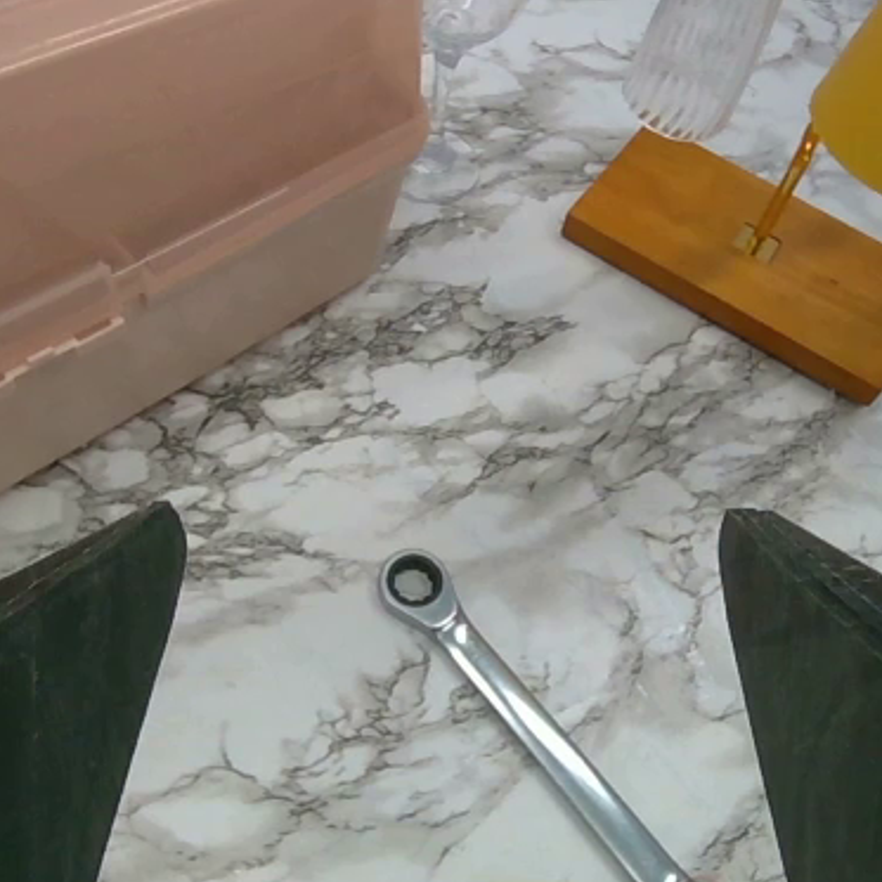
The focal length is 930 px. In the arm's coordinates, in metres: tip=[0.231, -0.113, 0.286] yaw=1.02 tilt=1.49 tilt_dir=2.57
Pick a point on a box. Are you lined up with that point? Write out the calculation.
Box: pixel (76, 100)
Going straight down, the gripper lands at: (346, 849)
Gap right in the image ≈ -0.117 m
Gap up in the image ≈ 0.189 m
Image right, in the arm's axes = (cos(yaw), sin(yaw)) = (cos(1.02), sin(1.02)) = (0.523, 0.852)
Image up, in the arm's axes = (-sin(yaw), cos(yaw)) = (-0.852, 0.523)
Move = gap right × image right + gap up × image up = -0.117 × (0.523, 0.852) + 0.189 × (-0.852, 0.523) = (-0.222, -0.001) m
Goal = tip + move = (0.231, -0.113) + (-0.222, -0.001) = (0.009, -0.114) m
Length of the move = √((-0.222)² + (-0.001)²) = 0.222 m
Lined up (within 0.02 m)? 0.222 ≥ 0.02, so no
